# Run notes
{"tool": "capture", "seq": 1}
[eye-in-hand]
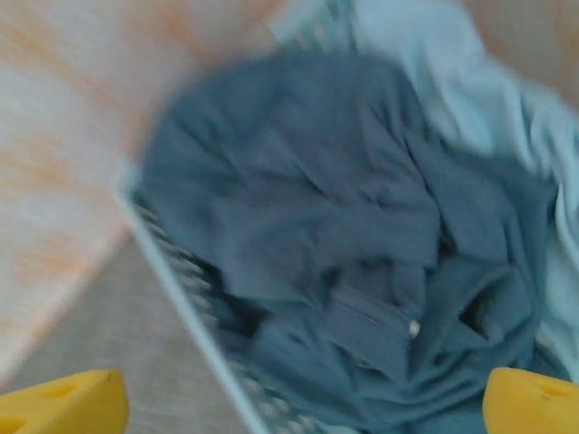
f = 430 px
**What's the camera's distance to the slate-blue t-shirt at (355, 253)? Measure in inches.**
8.6 inches

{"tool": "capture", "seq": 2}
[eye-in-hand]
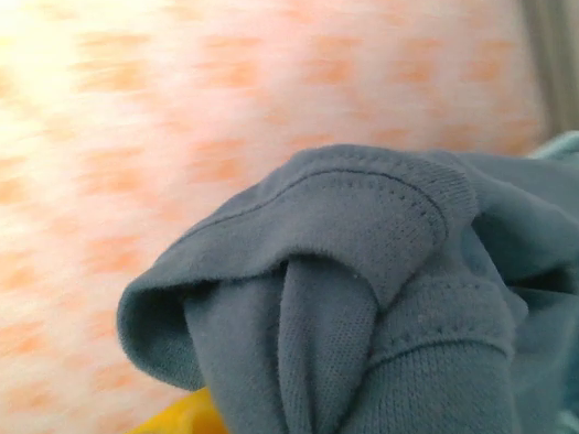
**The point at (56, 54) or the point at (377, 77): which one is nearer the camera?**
The point at (56, 54)

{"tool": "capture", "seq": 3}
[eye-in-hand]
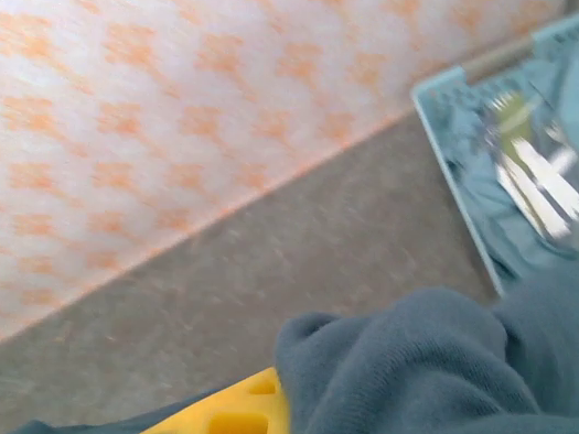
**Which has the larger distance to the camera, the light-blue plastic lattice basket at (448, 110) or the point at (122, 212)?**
The point at (122, 212)

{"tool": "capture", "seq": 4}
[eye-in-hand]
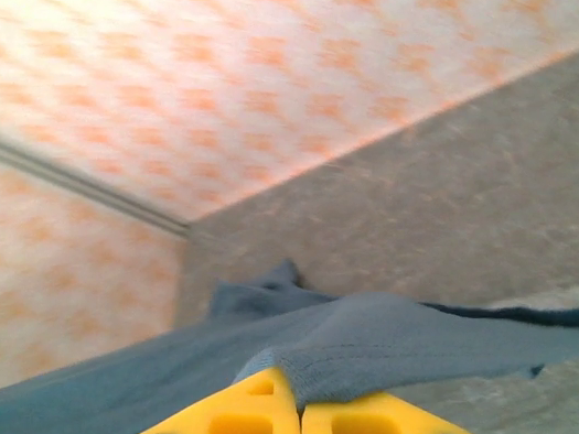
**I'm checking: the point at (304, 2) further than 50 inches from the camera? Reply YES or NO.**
NO

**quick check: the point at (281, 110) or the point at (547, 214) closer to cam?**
The point at (547, 214)

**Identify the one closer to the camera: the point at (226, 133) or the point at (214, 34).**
The point at (214, 34)

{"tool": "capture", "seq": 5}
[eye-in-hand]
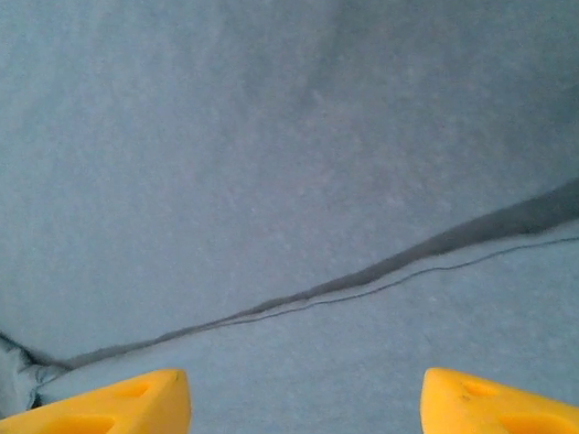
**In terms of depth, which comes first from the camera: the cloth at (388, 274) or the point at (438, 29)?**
The point at (438, 29)

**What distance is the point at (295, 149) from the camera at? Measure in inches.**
6.8 inches

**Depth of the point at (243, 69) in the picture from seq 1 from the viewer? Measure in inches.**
10.5 inches

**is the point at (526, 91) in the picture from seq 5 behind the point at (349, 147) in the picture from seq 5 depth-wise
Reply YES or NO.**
NO

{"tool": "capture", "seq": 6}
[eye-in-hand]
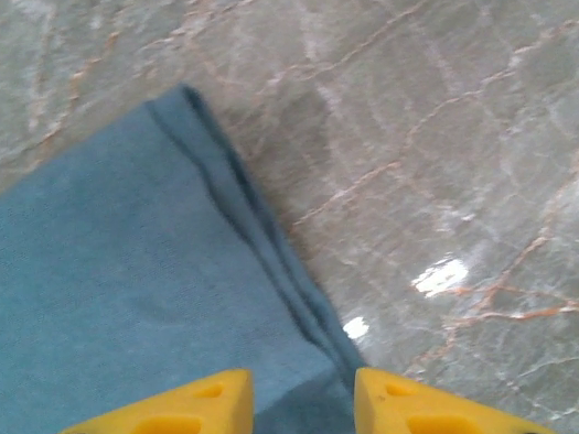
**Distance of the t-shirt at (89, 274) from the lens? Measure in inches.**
5.6 inches

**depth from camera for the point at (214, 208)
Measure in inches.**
5.4 inches

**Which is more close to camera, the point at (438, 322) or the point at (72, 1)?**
The point at (72, 1)

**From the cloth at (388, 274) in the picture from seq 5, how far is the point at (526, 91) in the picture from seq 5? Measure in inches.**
3.2 inches

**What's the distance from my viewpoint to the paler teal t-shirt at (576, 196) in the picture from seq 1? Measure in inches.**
7.2 inches

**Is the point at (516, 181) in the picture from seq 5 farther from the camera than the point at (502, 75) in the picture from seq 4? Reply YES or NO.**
NO

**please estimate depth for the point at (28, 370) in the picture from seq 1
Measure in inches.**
15.0 inches

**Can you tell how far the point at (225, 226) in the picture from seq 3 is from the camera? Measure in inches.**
26.4 inches

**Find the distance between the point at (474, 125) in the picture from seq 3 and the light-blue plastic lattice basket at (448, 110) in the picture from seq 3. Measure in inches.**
1.5 inches

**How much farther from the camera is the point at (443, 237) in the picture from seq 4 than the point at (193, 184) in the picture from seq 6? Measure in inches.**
15.6 inches

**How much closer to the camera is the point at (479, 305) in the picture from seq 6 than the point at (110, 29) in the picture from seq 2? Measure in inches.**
7.2 inches

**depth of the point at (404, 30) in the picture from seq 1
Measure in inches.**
8.8 inches

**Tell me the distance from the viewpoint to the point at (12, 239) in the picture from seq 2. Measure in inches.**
15.4 inches

